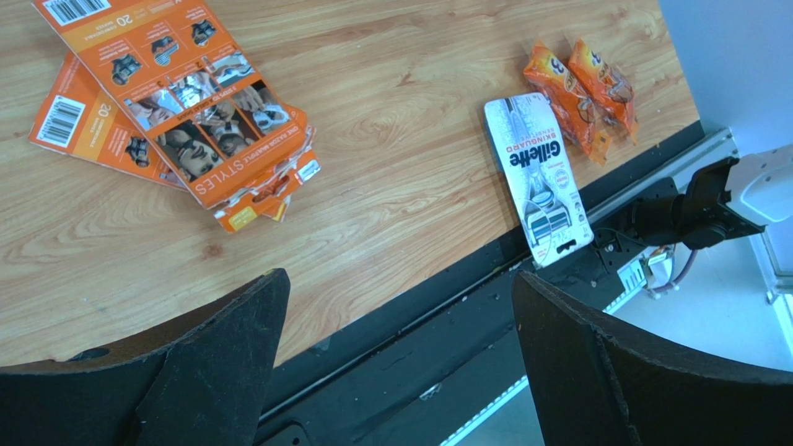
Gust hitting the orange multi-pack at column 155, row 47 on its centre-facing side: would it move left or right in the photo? Left.
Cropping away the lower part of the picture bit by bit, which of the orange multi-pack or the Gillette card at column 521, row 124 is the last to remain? The orange multi-pack.
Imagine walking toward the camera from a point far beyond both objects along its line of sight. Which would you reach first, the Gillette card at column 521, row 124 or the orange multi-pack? The Gillette card.
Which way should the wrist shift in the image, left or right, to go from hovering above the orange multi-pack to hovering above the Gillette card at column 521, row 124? Right.
